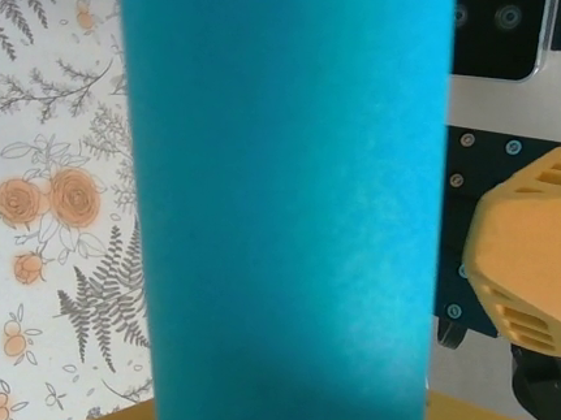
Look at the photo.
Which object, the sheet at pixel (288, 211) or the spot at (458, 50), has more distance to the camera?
The spot at (458, 50).

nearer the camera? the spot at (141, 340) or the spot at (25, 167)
The spot at (25, 167).

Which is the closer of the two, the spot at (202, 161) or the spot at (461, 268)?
The spot at (202, 161).

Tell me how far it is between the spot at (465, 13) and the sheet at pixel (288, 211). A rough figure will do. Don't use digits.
Sixteen centimetres.

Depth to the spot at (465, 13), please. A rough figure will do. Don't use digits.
Eighteen centimetres.

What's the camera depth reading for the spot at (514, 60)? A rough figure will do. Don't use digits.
Seventeen centimetres.

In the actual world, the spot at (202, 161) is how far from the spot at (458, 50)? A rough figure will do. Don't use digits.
Sixteen centimetres.

